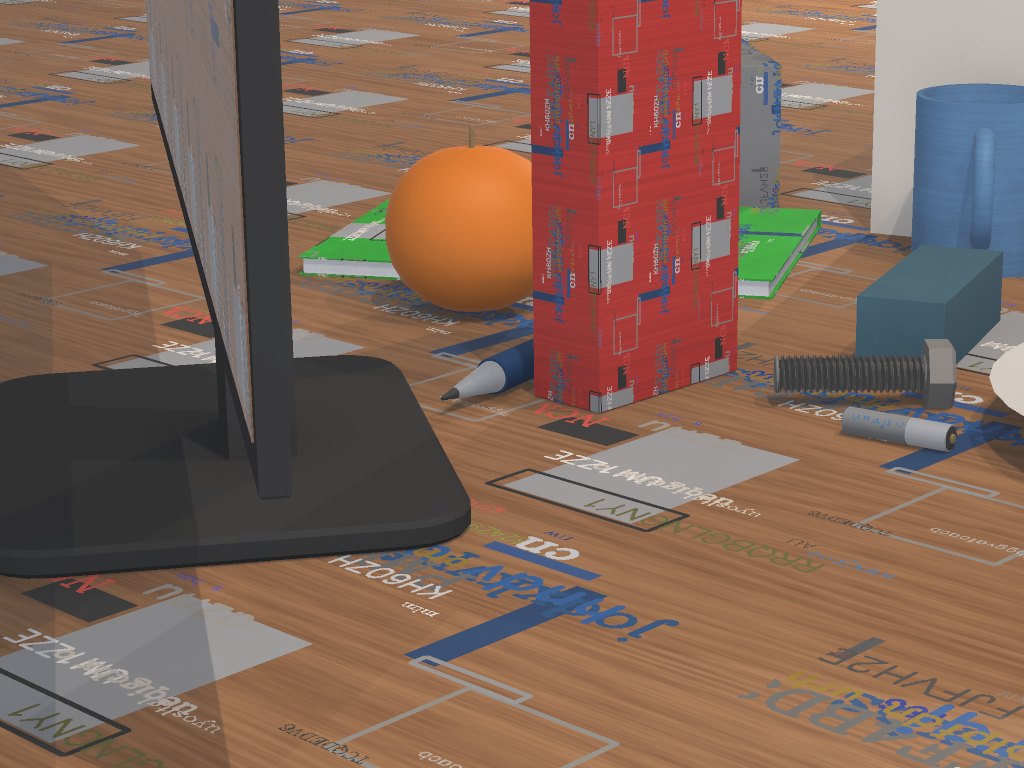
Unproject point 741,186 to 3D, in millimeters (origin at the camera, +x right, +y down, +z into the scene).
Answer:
(128, -110, 1305)

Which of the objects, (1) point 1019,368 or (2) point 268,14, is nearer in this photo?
(2) point 268,14

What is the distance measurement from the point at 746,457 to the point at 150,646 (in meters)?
0.27

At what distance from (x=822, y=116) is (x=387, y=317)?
59.7 cm

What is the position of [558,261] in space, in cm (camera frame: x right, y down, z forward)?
(1.9, -4.9, 93.5)

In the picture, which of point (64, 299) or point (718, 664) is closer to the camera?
point (718, 664)

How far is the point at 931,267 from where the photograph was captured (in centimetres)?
103.2

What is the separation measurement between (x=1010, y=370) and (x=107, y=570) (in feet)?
1.20

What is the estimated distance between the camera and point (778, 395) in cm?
95.9

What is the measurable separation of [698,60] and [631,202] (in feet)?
0.21

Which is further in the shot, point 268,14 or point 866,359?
point 866,359

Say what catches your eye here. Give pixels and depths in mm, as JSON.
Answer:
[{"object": "mug", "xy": [970, 170], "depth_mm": 1134}, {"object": "battery", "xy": [899, 429], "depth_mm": 889}]

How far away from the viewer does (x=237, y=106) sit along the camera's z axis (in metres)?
0.55

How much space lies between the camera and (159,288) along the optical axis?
1.15 meters

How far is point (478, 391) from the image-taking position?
95.0 centimetres

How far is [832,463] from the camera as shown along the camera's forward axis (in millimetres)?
872

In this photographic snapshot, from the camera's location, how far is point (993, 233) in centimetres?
114.1

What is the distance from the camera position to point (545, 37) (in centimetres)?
91.4
